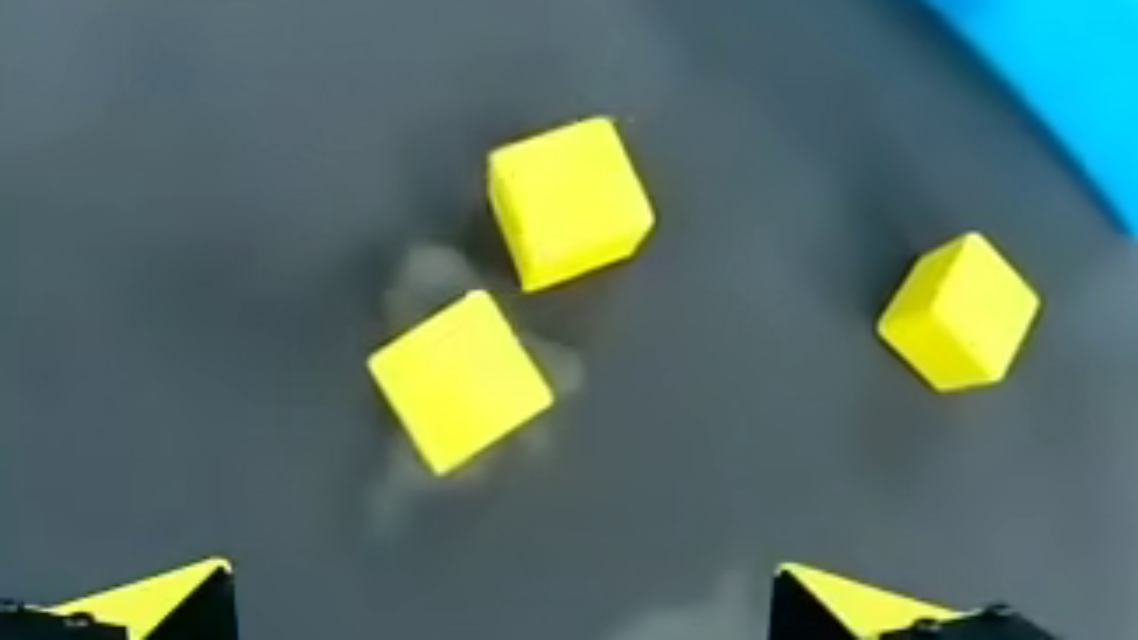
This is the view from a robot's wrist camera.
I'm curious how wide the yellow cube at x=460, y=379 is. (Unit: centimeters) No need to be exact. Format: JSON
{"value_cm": 3}
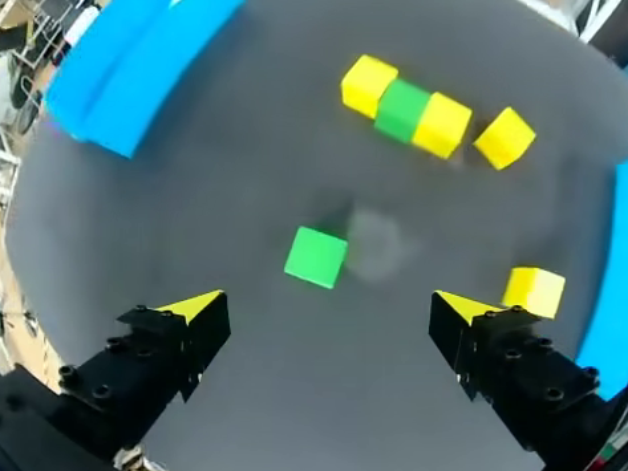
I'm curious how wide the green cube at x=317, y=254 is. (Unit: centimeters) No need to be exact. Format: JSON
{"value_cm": 3}
